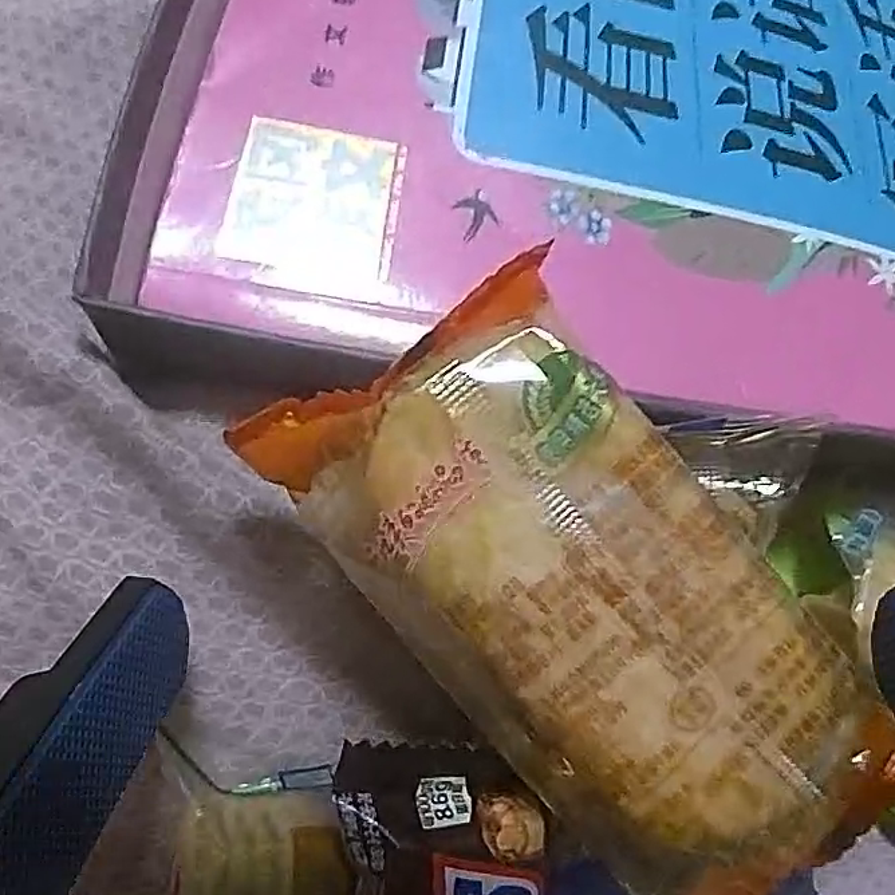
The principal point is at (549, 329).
If the camera's axes are x right, y down, z forward, what are the coordinates of the orange snack pack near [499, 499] relative to the camera, in inches?
Answer:
(-0.2, 0.7, 3.9)
